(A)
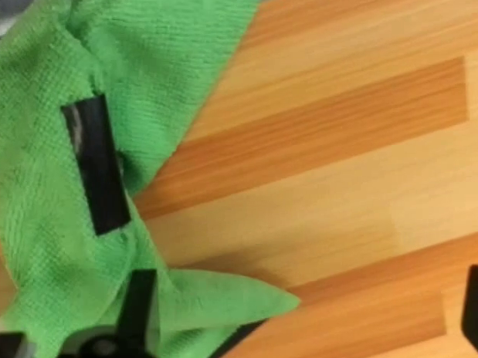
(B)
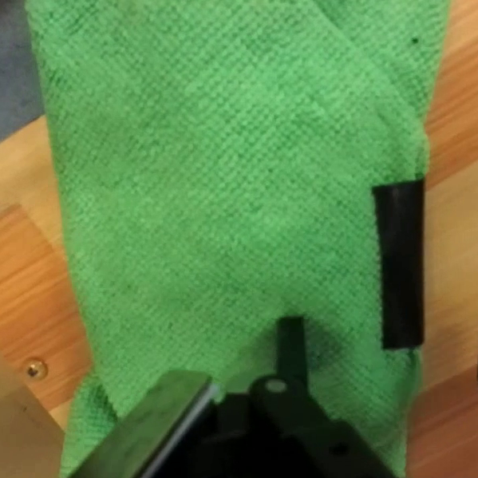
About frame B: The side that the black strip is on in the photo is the right.
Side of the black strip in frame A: left.
